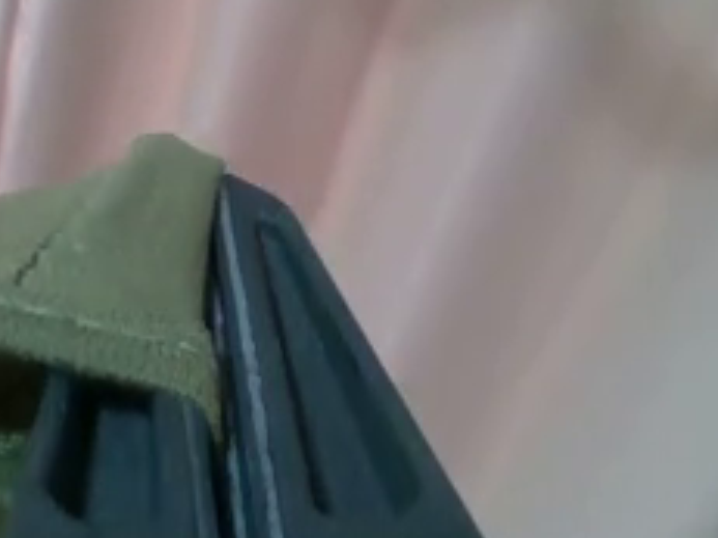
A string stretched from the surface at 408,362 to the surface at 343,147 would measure 17.1 cm.
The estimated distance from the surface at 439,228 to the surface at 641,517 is 25.3 cm.
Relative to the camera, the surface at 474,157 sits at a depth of 72.4 cm.
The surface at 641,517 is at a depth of 78.8 cm.
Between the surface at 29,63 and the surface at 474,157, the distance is 38.1 cm.
